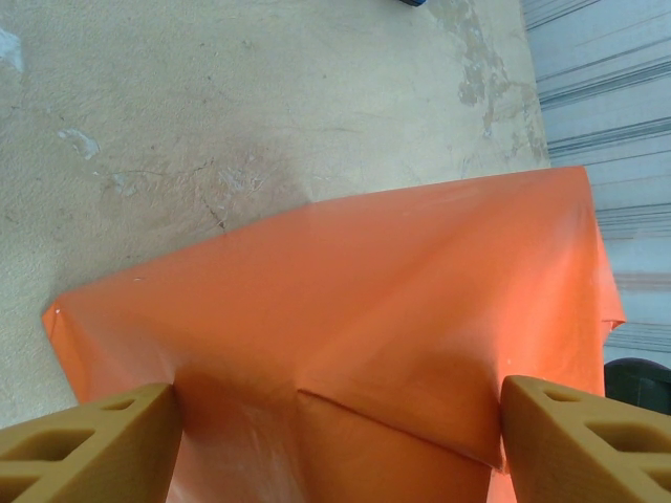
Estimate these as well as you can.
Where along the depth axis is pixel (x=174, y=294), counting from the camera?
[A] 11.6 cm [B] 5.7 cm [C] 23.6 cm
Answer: A
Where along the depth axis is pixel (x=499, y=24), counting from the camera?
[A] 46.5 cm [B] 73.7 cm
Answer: A
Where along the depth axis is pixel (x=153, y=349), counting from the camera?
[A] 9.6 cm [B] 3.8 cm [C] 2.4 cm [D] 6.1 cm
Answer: A
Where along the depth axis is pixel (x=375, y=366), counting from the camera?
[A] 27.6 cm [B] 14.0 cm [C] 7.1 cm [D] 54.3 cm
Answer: C
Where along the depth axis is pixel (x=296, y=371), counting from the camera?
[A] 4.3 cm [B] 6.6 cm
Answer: B
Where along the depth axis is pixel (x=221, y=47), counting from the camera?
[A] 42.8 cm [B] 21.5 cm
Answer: B
